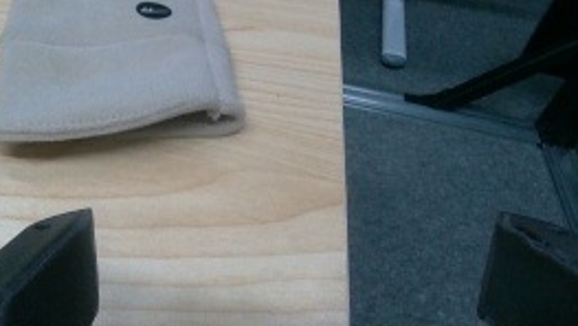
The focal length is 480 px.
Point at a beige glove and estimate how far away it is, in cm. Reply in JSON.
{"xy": [117, 62], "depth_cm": 17.5}
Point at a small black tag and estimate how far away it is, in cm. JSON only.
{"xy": [152, 12], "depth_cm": 19.8}
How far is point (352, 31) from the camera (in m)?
1.466
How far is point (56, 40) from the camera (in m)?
0.180
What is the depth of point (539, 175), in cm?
114.8
